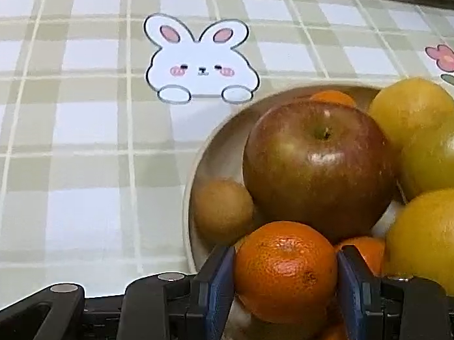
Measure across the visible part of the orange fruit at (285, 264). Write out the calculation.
Actual size: about 3.2 cm
Opposite edges: (285, 221), (285, 322)
Size in pixels = 322 - 221 = 101 px
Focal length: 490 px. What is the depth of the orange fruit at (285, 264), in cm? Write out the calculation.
Depth = focal length * actual size / size in pixels = 490 * 3.2 / 101 = 15.5 cm
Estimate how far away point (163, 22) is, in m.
0.331
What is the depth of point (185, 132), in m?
0.263
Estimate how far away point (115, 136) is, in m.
0.250
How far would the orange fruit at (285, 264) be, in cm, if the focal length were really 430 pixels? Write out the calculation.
Depth = focal length * actual size / size in pixels = 430 * 3.2 / 101 = 13.6 cm
